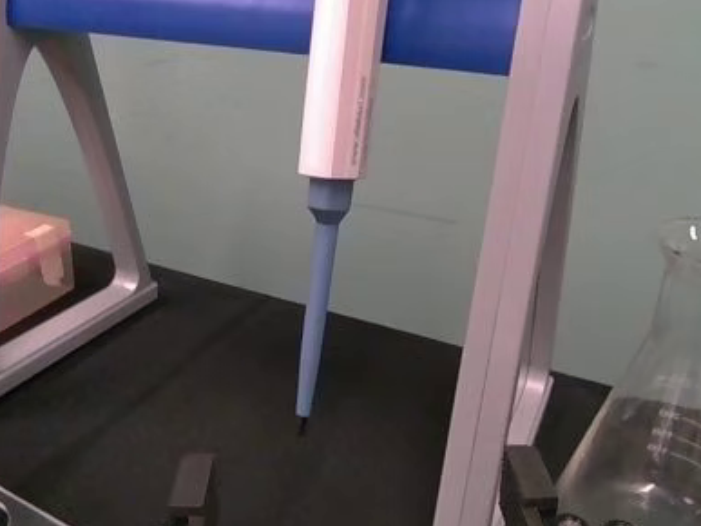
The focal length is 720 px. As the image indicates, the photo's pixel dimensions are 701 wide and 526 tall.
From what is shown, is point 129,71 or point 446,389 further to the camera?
point 129,71

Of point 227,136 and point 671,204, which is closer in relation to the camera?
point 671,204

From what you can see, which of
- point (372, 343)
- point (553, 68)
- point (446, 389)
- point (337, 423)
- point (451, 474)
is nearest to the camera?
point (553, 68)

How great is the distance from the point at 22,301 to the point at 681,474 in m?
0.409

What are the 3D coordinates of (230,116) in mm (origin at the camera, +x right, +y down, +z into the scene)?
(-136, -166, 798)

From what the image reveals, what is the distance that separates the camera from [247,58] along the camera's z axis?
75.7 centimetres

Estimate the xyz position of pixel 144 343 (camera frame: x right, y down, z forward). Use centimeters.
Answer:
(-13.5, 5.3, 46.4)

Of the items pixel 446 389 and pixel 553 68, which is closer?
pixel 553 68

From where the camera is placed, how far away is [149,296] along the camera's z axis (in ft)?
1.658

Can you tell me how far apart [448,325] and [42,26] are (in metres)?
0.542

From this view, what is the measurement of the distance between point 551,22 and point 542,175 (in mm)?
53

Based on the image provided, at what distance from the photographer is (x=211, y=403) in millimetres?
410

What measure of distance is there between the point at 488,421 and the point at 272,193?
22.59 inches

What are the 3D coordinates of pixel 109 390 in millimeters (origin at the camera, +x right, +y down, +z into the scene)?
(-142, 75, 417)

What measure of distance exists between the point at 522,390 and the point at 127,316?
26.7 cm

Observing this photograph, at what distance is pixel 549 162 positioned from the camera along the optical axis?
254 millimetres

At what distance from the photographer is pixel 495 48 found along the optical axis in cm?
26.2

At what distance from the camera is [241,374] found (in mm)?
436

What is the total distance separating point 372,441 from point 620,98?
38.4 centimetres

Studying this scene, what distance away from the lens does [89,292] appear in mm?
523

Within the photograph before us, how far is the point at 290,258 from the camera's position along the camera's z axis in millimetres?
843

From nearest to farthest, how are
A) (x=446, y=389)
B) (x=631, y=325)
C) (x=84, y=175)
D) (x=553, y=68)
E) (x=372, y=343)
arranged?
1. (x=553, y=68)
2. (x=446, y=389)
3. (x=372, y=343)
4. (x=631, y=325)
5. (x=84, y=175)

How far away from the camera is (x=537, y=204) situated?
258mm
